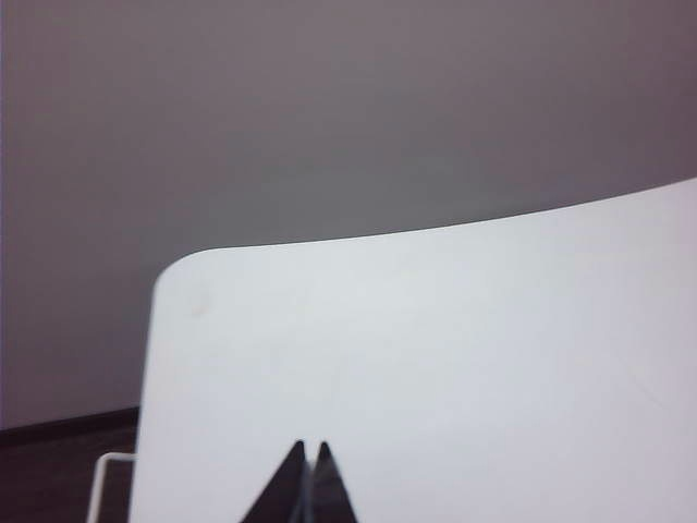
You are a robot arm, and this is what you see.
what is distance of the point at (460, 291) to the camera
=> 423 mm.
Estimate the depth separation of the point at (163, 191) relative to the white frame bar at (97, 485).
=> 433 mm.
What's the z-distance of the point at (675, 374) from the camera?
=> 348 mm.
